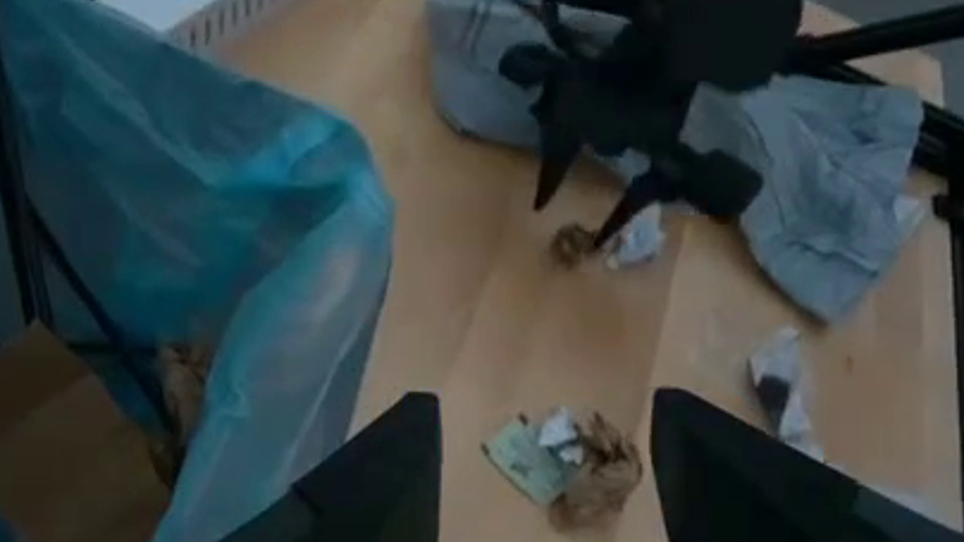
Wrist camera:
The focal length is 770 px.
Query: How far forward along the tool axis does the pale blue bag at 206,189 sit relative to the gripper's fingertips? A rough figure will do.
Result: Looks like 8 in.
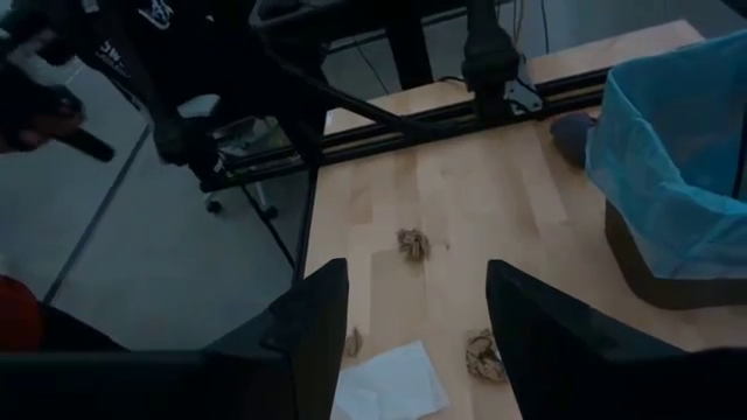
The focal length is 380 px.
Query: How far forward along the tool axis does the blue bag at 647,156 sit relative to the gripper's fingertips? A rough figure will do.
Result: Looks like 8 in.
